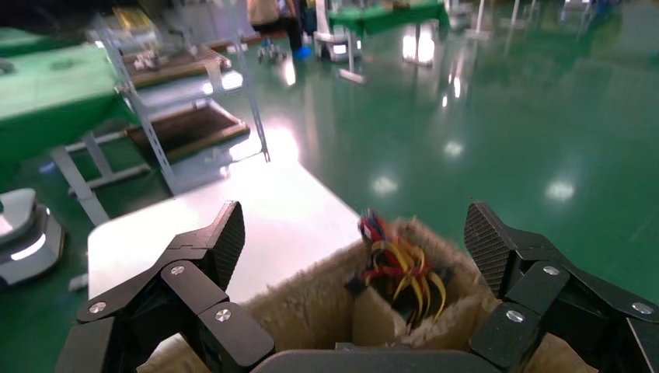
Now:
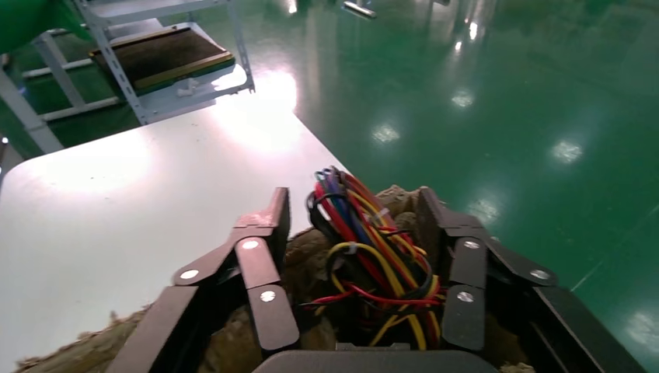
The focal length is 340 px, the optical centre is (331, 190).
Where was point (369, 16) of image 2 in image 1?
[361, 84]
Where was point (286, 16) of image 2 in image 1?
[286, 88]
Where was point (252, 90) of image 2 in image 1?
[267, 155]
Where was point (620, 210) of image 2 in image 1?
[603, 240]
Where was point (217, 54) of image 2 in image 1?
[233, 124]
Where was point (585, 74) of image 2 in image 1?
[558, 120]
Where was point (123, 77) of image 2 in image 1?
[160, 151]
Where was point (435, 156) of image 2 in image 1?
[432, 202]
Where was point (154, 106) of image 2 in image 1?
[183, 173]
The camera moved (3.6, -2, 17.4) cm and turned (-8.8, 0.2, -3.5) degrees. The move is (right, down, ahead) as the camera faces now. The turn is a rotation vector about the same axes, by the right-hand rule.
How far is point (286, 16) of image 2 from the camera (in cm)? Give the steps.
In image 1: (286, 88)
Lens distortion: small
Corrected for the turn = (286, 88) rotated by (8.8, -0.2, 3.5) degrees = (290, 25)
Parallax in y = 25 - 16 = 9 px, too small to triangulate
Depth by eye ≈ 333.2 cm
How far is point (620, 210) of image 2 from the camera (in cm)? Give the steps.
In image 1: (603, 240)
Lens distortion: small
Corrected for the turn = (603, 240) rotated by (8.8, -0.2, 3.5) degrees = (595, 204)
Parallax in x = 595 - 620 = -25 px
Pixels from centre = 595 - 331 = 264 px
Depth = (focal length × move right - pixels from centre × move ahead) / parallax = (340 × 3.6 - 264 × 17.4) / (-25) = (1224 - 4593.6) / (-25) = -3369.6 / (-25) = 134.8 cm
